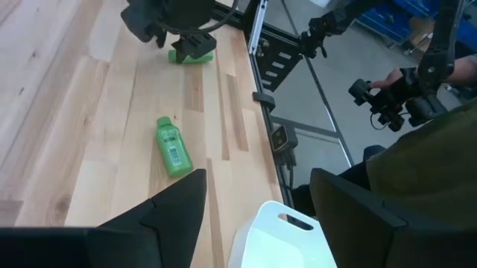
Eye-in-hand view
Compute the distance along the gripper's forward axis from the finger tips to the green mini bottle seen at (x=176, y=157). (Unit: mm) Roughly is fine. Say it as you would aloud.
two hundred thirty-three millimetres
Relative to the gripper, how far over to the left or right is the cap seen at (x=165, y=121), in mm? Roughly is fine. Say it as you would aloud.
one hundred thirty-three millimetres to the left
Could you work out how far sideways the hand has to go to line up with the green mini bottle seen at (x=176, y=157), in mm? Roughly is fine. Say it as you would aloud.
one hundred seven millimetres to the left
